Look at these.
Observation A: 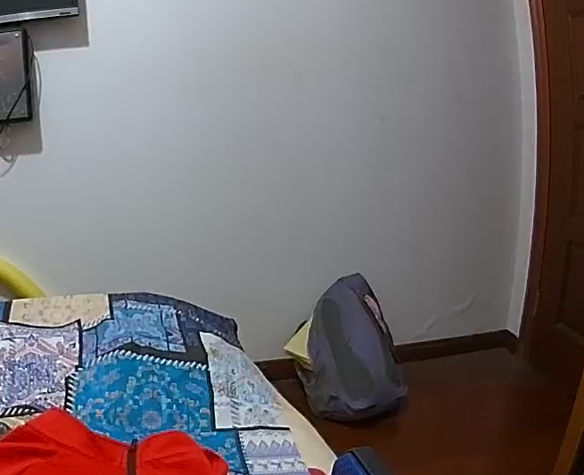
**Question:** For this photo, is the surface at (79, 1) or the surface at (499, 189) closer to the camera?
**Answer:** surface at (79, 1)

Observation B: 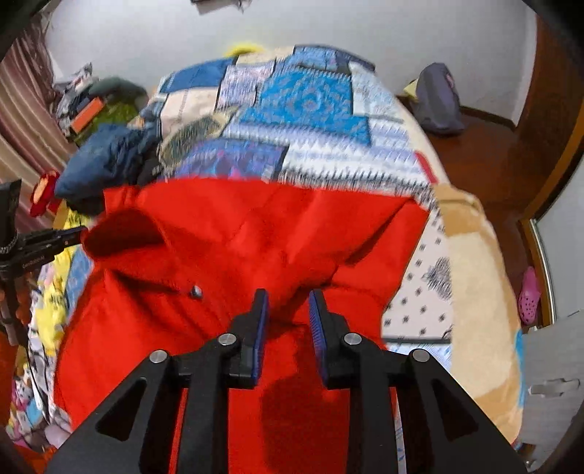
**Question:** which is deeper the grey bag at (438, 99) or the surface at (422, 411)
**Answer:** grey bag at (438, 99)

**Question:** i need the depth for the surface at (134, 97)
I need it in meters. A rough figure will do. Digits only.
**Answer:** 1.2

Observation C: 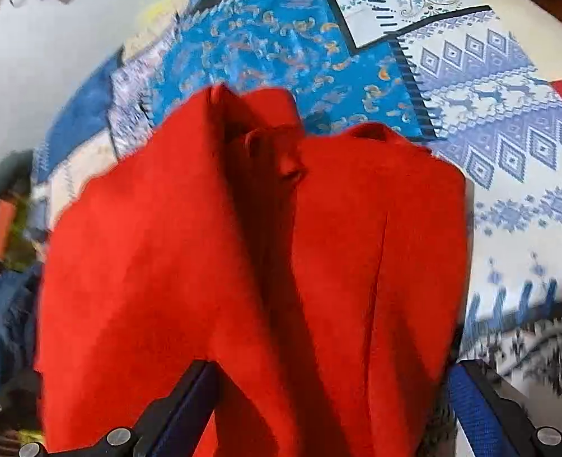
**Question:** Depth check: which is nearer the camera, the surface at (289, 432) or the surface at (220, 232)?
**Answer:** surface at (289, 432)

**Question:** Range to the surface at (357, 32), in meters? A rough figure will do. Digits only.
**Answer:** 0.2

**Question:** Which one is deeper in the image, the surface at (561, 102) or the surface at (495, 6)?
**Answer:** surface at (495, 6)

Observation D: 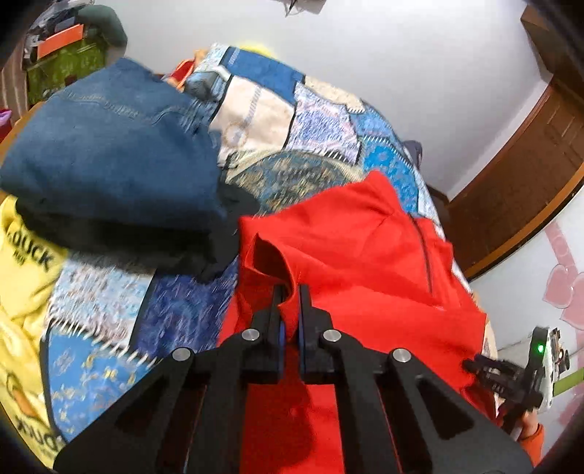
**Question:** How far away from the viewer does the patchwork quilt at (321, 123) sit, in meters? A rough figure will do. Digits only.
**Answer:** 0.5

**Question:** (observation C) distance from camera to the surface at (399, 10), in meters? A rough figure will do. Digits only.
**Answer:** 0.2

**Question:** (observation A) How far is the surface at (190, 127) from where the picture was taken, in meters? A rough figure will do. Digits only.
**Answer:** 1.7

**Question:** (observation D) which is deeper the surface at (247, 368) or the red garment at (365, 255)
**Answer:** red garment at (365, 255)

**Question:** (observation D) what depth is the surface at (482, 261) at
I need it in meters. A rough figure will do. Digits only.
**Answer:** 0.9

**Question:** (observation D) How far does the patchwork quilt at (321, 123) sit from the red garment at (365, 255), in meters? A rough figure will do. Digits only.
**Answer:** 0.4

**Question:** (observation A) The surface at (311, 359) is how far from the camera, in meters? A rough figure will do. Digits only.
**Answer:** 1.8

